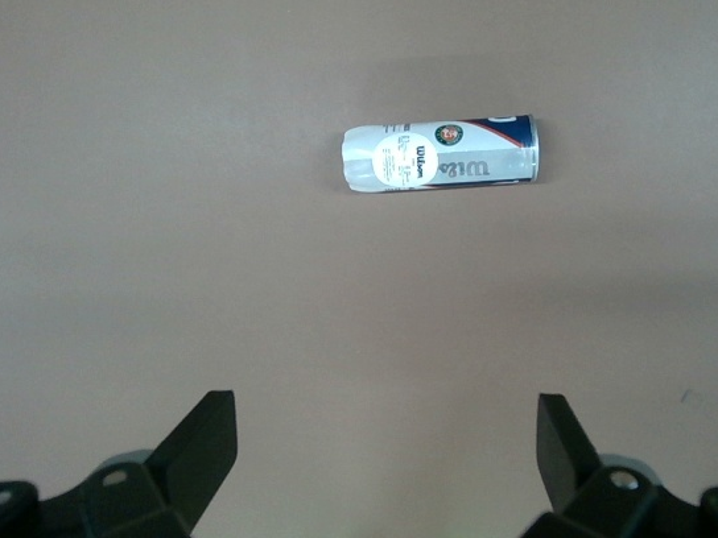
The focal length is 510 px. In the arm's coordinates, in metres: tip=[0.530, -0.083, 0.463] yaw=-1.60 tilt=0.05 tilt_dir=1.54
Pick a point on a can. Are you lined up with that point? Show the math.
Can: pixel (442, 154)
Going straight down, the gripper lands at: (431, 243)
Error right in the picture ~ 0.016 m
Error up in the picture ~ 0.105 m
Picture right, in the arm's axes = (cos(yaw), sin(yaw)) = (cos(-1.60), sin(-1.60)) = (-0.029, -1.000)
Picture up, in the arm's axes = (-sin(yaw), cos(yaw)) = (1.000, -0.029)
Move = error right * picture right + error up * picture up = 0.016 * (-0.029, -1.000) + 0.105 * (1.000, -0.029) = (0.105, -0.019) m
Target = tip + move = (0.530, -0.083) + (0.105, -0.019) = (0.635, -0.102) m
Length of the move = sqrt(0.105**2 + (-0.019)**2) = 0.107 m
Lined up (within 0.02 m)? 0.107 >= 0.02, so no
